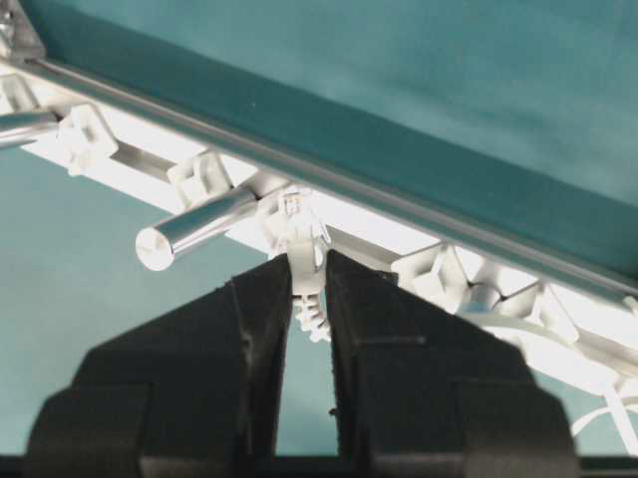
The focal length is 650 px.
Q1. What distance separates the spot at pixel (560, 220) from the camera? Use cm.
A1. 20.8

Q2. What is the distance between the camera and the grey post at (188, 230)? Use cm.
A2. 17.8

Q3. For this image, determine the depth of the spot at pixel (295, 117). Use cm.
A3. 23.4

